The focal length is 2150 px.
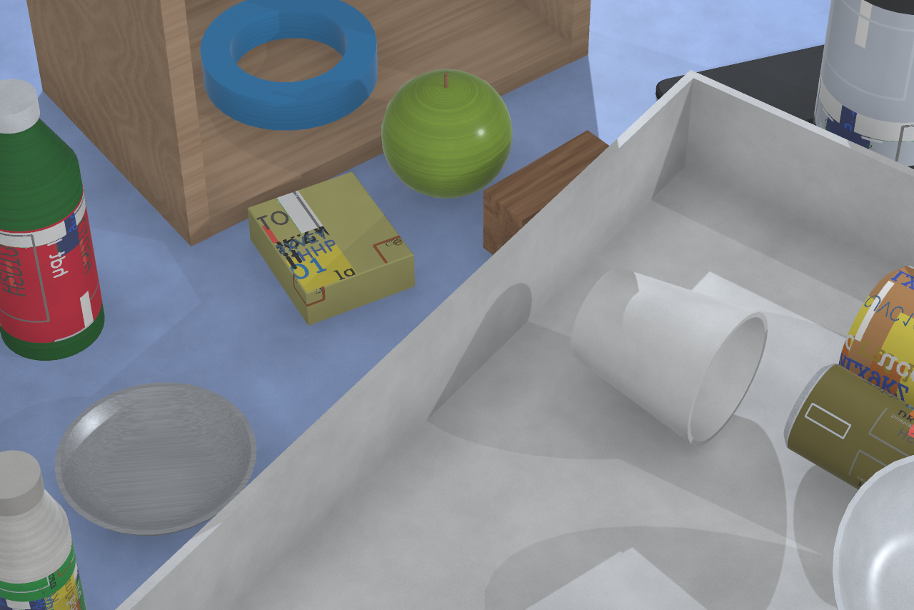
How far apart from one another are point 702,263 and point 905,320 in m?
0.17

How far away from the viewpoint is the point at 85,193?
135.2 cm

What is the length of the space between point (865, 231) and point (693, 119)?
0.416 ft

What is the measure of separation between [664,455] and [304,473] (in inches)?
8.21

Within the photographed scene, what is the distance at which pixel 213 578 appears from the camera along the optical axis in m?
1.09

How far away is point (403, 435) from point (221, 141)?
27.2 centimetres

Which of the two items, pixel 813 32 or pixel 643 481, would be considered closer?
pixel 643 481

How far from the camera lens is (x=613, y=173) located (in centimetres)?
127.6

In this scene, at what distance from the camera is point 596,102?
4.636ft

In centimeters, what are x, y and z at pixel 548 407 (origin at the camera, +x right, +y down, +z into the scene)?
(5.2, 5.8, 121.9)

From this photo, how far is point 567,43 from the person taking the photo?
1433 mm

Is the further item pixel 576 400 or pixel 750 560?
pixel 576 400

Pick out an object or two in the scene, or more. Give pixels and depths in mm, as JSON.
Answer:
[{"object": "cup", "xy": [670, 350], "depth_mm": 1154}]

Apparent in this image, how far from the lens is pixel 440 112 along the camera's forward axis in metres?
1.30

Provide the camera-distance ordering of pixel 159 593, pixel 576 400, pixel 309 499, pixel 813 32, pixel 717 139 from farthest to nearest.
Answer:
pixel 813 32 → pixel 717 139 → pixel 576 400 → pixel 309 499 → pixel 159 593

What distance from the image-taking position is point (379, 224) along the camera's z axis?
1.29 m

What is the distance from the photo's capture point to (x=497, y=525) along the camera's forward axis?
1.16m

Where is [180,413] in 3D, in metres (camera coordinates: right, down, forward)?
(-0.155, 0.061, 1.207)
